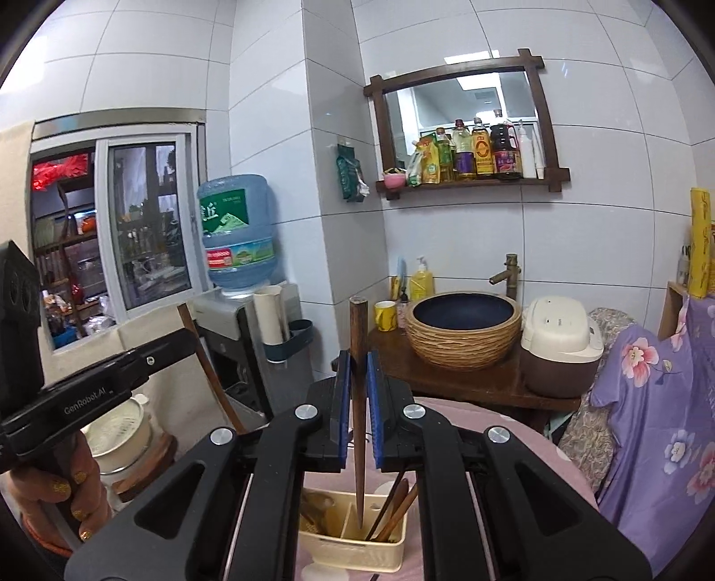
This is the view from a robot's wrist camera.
Estimate the depth separation of point (x=485, y=245) relative to point (x=325, y=150). Give it in inches.
5.0 in.
Estimate the depth separation of point (x=366, y=279) relative to point (x=504, y=316). Give it in inches.
9.8 in.
How far is point (x=504, y=316) from point (x=546, y=190) (inches)?
19.2 in.
